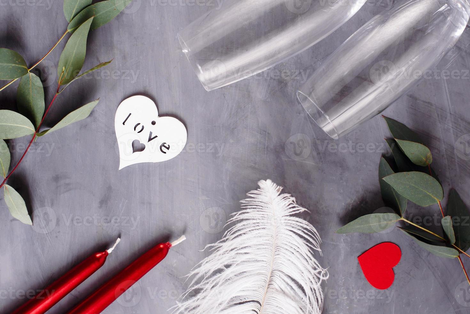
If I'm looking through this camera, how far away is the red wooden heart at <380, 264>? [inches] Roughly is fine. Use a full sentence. The camera is separated from the red wooden heart at <380, 264> by 16 in.
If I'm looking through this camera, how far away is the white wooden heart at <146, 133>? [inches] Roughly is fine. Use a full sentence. The camera is separated from the white wooden heart at <146, 133> by 16 in.
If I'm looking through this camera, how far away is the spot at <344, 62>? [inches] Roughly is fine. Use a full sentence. The camera is separated from the spot at <344, 62> by 12 in.
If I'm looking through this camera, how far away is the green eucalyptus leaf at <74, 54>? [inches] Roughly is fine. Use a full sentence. The camera is separated from the green eucalyptus leaf at <74, 54> by 15 in.
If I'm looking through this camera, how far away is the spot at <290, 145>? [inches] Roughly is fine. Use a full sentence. The camera is separated from the spot at <290, 145> by 16 in.
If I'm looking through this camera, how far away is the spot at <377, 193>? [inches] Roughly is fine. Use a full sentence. The camera is separated from the spot at <377, 193> by 16 in.
